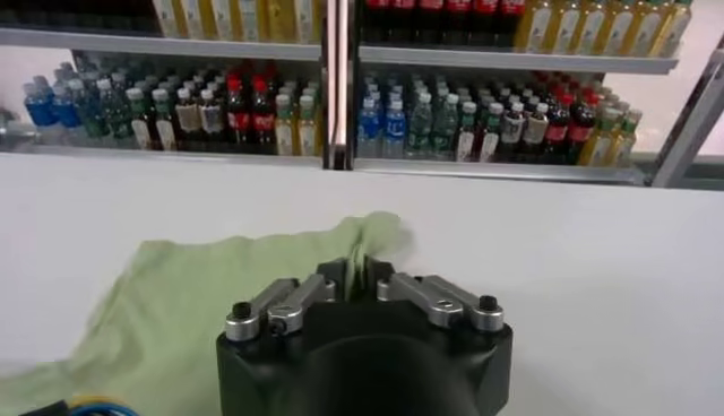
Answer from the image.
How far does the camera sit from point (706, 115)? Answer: roughly 86.6 cm
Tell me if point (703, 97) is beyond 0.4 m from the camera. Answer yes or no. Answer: yes
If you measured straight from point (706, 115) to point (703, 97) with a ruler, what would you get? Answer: roughly 4.5 cm
